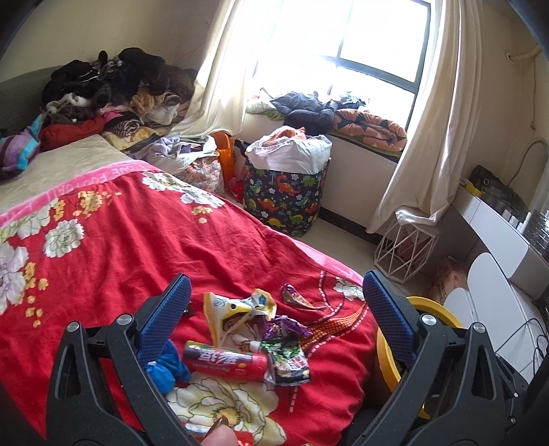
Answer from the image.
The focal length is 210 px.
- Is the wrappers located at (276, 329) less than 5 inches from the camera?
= no
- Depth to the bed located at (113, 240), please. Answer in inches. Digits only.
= 11.6
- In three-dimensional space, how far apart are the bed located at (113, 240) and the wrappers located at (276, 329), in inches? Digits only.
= 12.2
